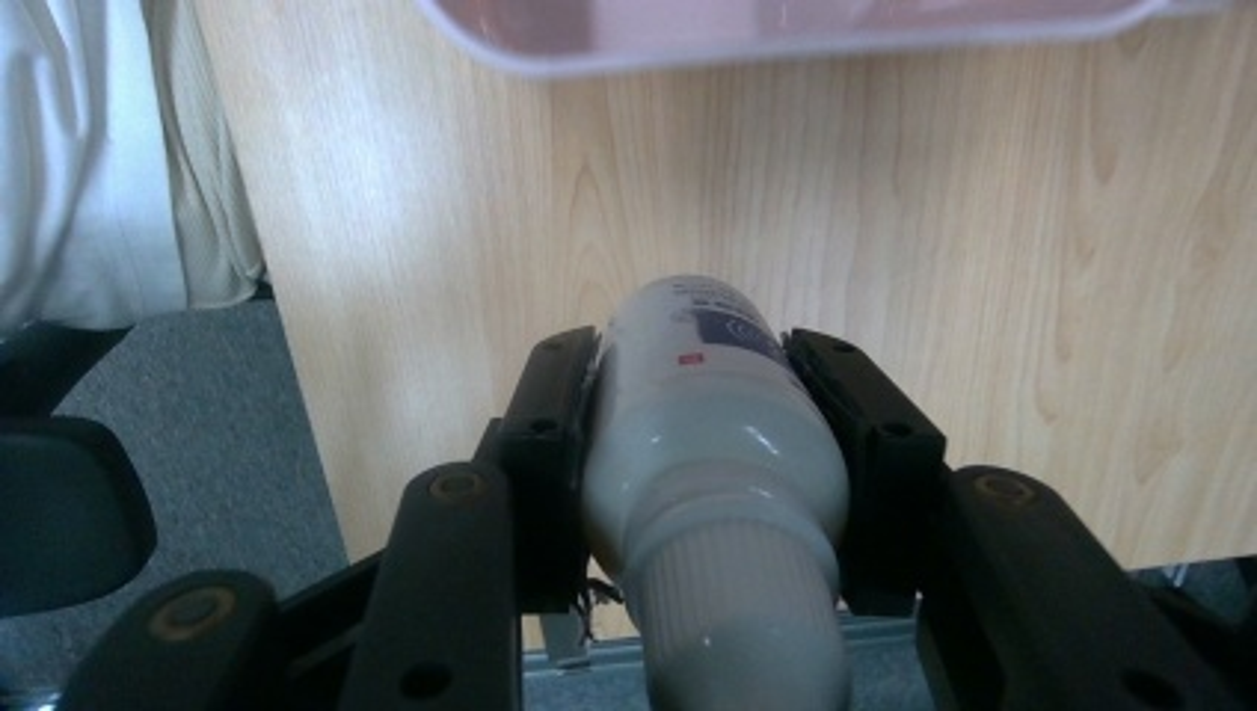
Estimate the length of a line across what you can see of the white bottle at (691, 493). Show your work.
Real size ≈ 3.2 cm
Opposite edges: (582, 493), (849, 493)
Apparent size = 849 - 582 = 267 px
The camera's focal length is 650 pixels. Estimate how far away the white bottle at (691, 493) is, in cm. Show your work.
Depth = focal length * real size / apparent size = 650 * 3.2 / 267 = 7.8 cm
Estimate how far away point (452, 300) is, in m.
0.26
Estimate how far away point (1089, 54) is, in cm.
25.4
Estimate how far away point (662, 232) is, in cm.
26.2
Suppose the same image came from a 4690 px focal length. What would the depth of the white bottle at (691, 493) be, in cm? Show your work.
Depth = focal length * real size / apparent size = 4690 * 3.2 / 267 = 56.2 cm
